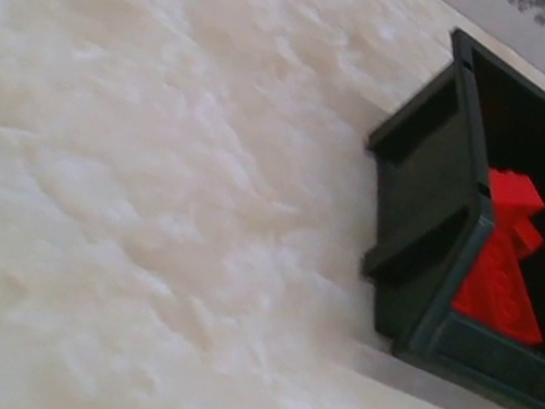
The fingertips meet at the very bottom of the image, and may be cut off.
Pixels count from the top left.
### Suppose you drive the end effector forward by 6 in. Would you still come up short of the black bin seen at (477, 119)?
yes

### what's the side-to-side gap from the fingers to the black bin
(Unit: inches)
right: 3.8

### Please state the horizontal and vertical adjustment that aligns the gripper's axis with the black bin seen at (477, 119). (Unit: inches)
right: 3.8 and down: 1.3

